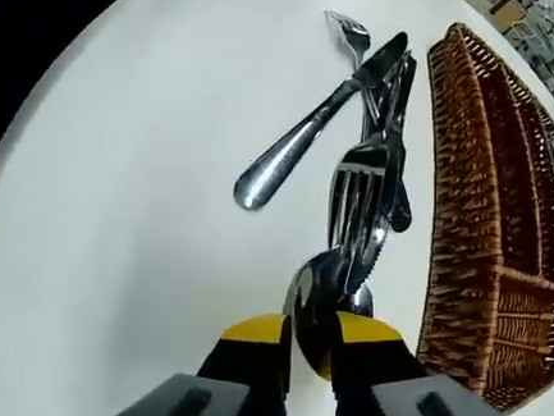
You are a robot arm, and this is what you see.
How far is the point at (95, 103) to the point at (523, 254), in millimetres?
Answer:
324
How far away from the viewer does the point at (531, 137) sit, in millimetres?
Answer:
215
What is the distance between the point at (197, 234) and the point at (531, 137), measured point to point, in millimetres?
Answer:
377
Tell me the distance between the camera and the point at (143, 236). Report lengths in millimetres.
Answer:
123
